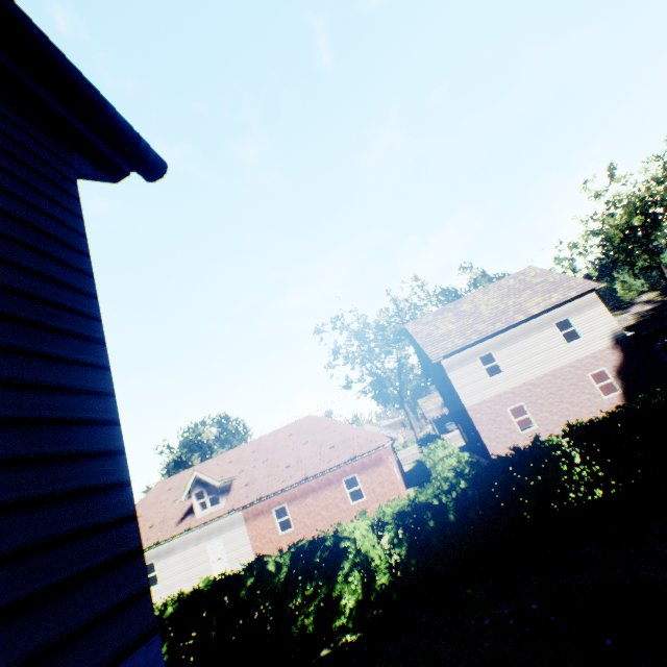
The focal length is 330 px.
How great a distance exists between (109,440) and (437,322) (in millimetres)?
25746

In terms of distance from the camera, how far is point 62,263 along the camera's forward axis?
1987mm

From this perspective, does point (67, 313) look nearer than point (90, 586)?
No

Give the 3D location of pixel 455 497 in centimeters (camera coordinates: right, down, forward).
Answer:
(314, 421, 856)

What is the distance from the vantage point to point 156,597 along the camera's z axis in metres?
21.9

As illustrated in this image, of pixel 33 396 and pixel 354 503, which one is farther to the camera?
pixel 354 503

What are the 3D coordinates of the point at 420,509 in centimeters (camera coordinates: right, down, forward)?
(219, 441, 838)

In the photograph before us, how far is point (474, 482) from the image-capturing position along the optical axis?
28.4 ft

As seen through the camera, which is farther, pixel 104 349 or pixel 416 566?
pixel 416 566

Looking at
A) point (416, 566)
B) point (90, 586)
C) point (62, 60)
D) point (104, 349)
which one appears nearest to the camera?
point (90, 586)

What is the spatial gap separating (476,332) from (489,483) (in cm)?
1512

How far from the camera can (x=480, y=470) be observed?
8.62 metres

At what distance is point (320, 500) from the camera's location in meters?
21.2

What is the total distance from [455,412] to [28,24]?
27248 millimetres

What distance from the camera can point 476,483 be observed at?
876 cm

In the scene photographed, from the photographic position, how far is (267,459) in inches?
990

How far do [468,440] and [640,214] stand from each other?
106ft

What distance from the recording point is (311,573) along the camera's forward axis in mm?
8477

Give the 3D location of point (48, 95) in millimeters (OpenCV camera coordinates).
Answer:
(-1990, -1662, 2328)

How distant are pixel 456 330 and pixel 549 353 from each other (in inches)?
222

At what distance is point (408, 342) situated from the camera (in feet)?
121

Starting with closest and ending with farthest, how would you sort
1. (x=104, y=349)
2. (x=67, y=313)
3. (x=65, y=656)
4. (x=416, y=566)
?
(x=65, y=656)
(x=67, y=313)
(x=104, y=349)
(x=416, y=566)

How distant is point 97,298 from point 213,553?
83.5 ft
